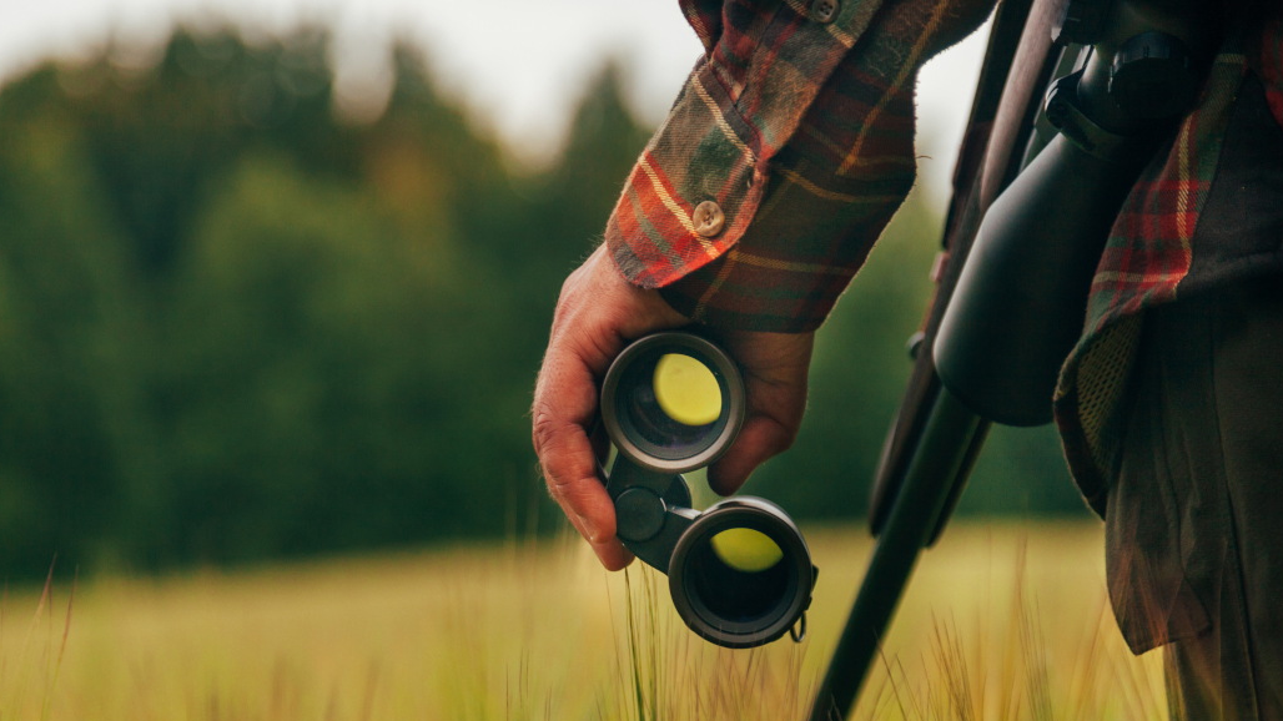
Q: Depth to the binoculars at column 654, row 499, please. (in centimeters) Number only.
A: 49.9
